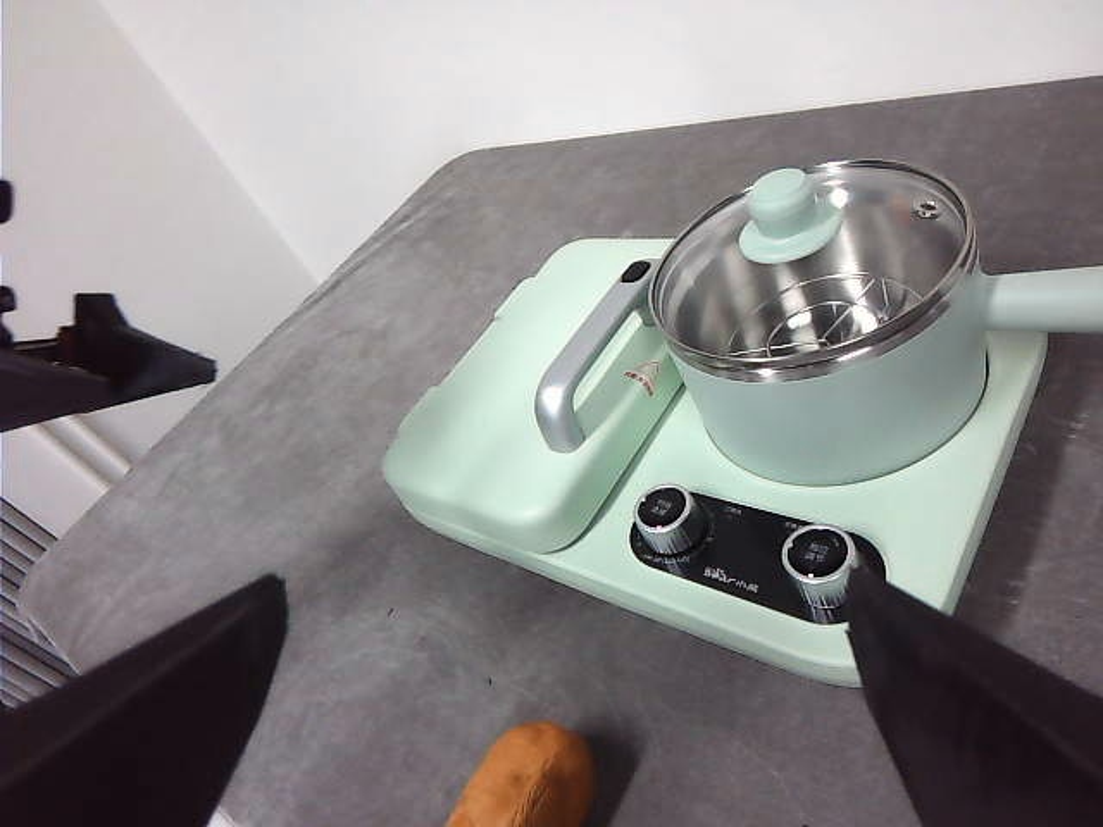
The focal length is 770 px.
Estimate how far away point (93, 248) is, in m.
1.36
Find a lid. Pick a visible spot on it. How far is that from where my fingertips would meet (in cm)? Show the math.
Where the fingertips would meet: pixel (571, 597), depth ≈ 12.3 cm
Lid: pixel (814, 271), depth ≈ 40.1 cm
Forward = object depth - fingertip depth = 40.1 - 12.3 = 27.8 cm
Right of the fingertips ≈ 12.7 cm
Down from the fingertips ≈ -10.2 cm
Distance = sqrt(forward^2 + right^2 + down^2) = sqrt(27.8^2 + 12.7^2 + (-10.2)^2) = 32.2 cm
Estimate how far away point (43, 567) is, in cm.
79.6
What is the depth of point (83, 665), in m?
0.65
